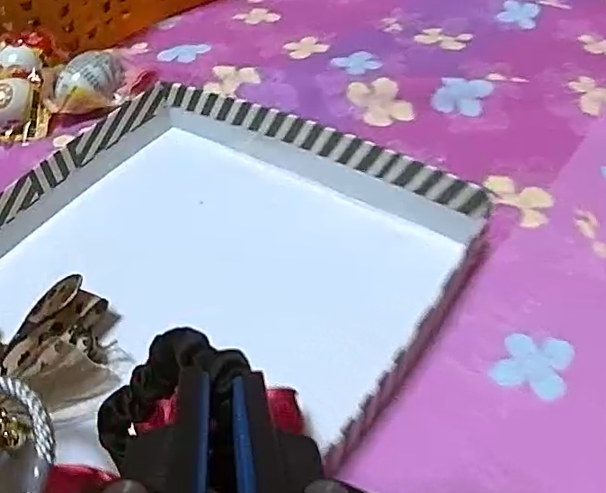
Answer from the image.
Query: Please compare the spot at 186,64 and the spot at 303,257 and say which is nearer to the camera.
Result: spot at 303,257
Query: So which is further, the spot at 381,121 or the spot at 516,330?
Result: spot at 381,121
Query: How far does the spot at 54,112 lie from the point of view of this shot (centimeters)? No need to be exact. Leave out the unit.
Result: 37
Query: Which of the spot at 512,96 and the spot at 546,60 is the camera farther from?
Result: spot at 546,60
